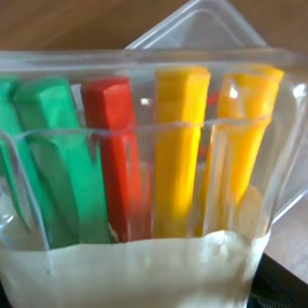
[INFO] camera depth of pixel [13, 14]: 30.6 cm
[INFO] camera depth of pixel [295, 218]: 34.2 cm
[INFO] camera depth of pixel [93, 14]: 31.9 cm
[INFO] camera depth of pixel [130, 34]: 32.4 cm
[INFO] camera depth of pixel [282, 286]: 6.5 cm
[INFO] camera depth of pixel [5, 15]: 30.5 cm
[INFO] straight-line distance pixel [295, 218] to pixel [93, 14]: 33.9 cm
